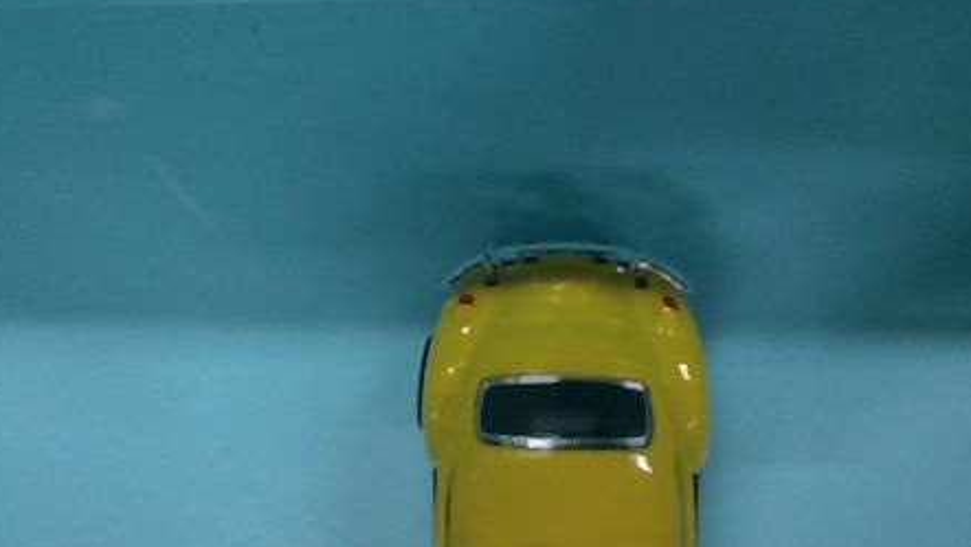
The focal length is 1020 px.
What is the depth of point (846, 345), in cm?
18.1
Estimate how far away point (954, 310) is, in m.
0.18
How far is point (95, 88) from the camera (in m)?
0.19
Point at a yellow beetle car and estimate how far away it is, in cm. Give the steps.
Location: (561, 396)
Edges: (433, 532), (695, 532)
Span in pixels = 695 − 433 = 262 px
True span ≈ 4.0 cm
Depth = focal length × true span / span in pixels = 1020 × 4.0 / 262 = 15.6 cm
